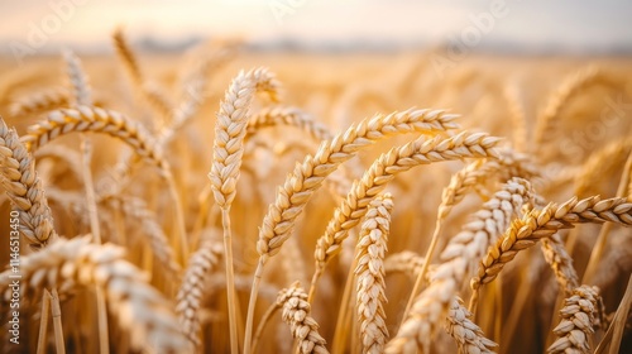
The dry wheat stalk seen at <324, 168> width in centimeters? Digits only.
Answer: 1.1
